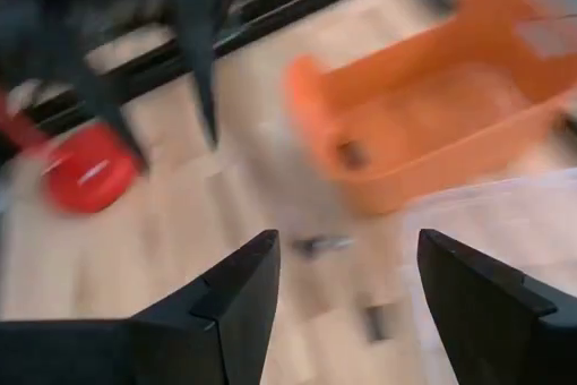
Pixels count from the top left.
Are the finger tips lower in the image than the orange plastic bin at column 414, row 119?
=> Yes
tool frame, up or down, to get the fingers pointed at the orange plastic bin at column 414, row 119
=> Down
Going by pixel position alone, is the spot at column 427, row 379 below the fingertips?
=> Yes
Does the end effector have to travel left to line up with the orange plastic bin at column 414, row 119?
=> No
